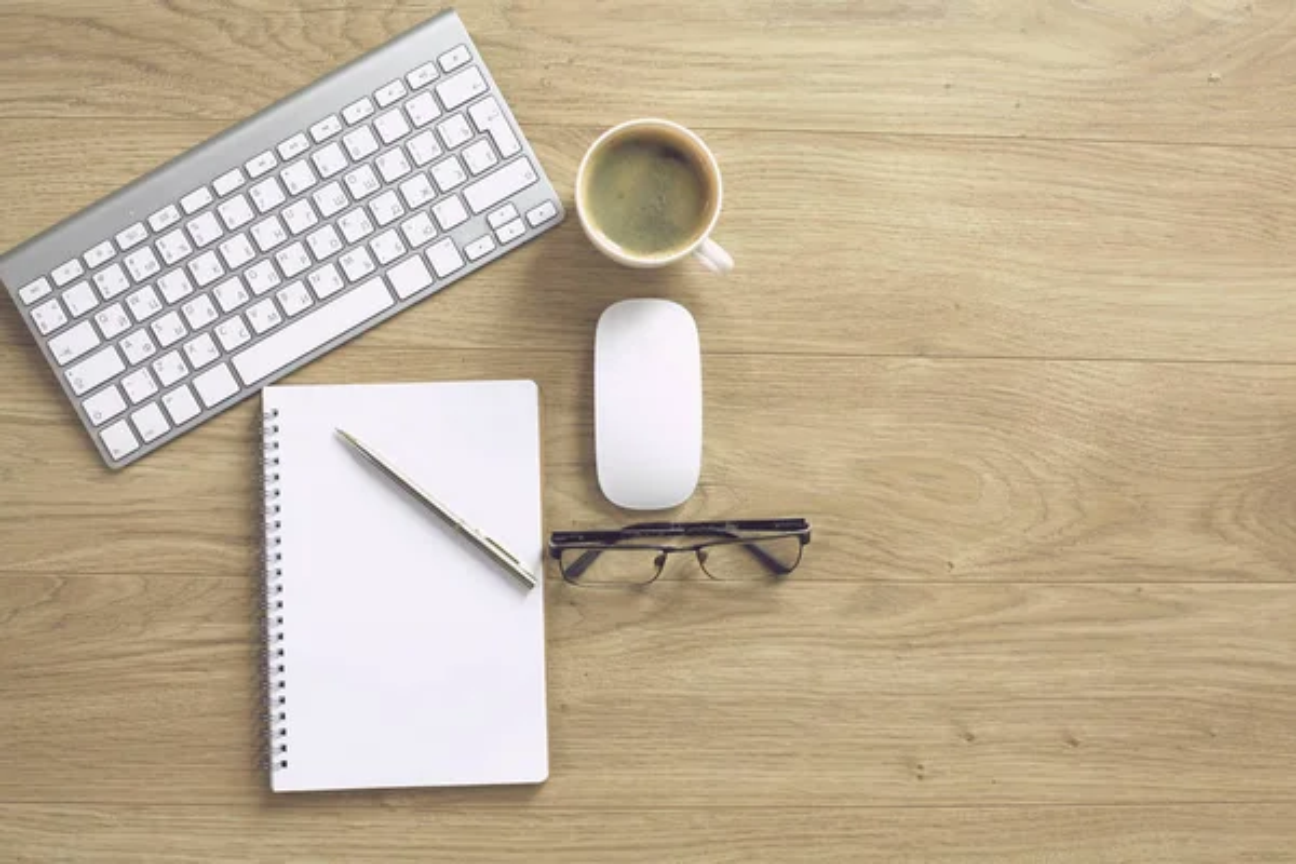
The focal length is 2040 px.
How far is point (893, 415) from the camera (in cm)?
112.5
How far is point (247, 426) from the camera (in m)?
1.111
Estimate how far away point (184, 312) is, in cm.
110.3
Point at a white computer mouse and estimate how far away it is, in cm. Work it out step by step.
Location: (646, 405)
Edge pixels: (646, 301), (649, 508)
Apparent size = sqrt((649 - 646)^2 + (508 - 301)^2) = 207 px
True size: about 11.1 cm
Distance from the camera = focal length * true size / apparent size = 2040 * 11.1 / 207 = 109.4 cm
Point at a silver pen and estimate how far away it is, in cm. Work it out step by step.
Location: (443, 513)
Edge pixels: (338, 430), (534, 584)
Apparent size = sqrt((534 - 338)^2 + (584 - 430)^2) = 249 px
True size: about 13.4 cm
Distance from the camera = focal length * true size / apparent size = 2040 * 13.4 / 249 = 109.8 cm
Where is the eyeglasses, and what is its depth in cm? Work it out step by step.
Location: (657, 545)
Edge pixels: (549, 556), (808, 541)
Apparent size = sqrt((808 - 549)^2 + (556 - 541)^2) = 259 px
True size: about 14.2 cm
Distance from the camera = focal length * true size / apparent size = 2040 * 14.2 / 259 = 111.8 cm
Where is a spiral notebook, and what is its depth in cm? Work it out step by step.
Location: (405, 588)
Edge pixels: (400, 385), (405, 783)
Apparent size = sqrt((405 - 400)^2 + (783 - 385)^2) = 398 px
True size: about 21.6 cm
Distance from the camera = focal length * true size / apparent size = 2040 * 21.6 / 398 = 110.7 cm
